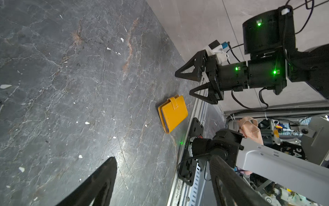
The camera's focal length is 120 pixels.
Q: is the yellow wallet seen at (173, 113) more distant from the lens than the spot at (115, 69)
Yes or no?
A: yes
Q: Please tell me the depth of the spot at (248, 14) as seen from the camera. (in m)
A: 0.341 m
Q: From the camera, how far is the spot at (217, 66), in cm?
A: 26.0 cm
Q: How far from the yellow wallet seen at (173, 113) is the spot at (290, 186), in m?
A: 0.275 m
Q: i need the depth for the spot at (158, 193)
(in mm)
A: 289 mm
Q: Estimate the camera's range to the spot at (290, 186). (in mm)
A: 235 mm
